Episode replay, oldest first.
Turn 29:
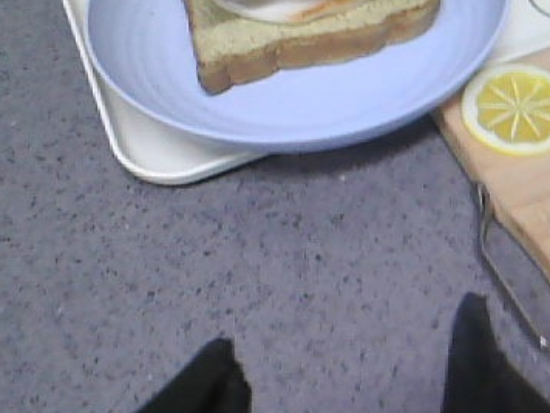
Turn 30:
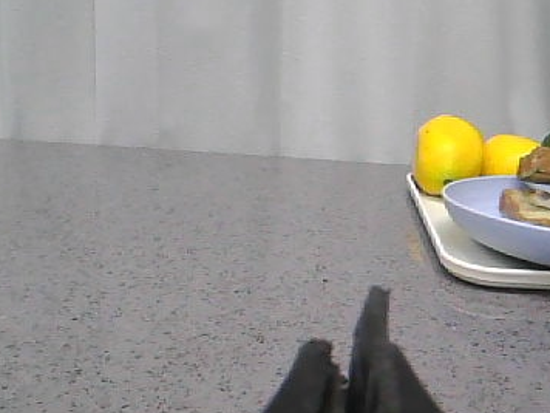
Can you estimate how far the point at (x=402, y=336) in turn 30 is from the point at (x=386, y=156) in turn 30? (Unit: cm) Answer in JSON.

{"value_cm": 42.2}

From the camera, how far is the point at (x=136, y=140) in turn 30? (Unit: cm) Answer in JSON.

{"value_cm": 78.9}

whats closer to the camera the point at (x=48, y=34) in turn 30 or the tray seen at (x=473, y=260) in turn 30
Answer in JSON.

{"value": "tray seen at (x=473, y=260) in turn 30"}

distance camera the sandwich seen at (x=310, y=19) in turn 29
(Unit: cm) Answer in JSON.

{"value_cm": 39.5}

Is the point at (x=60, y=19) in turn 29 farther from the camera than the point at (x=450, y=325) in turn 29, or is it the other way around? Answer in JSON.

{"value": "point at (x=60, y=19) in turn 29"}

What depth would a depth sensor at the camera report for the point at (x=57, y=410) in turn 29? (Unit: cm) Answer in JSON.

{"value_cm": 33.1}

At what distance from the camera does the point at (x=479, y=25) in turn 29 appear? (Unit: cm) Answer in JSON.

{"value_cm": 39.2}

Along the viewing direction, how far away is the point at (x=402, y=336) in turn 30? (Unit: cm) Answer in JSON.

{"value_cm": 38.6}

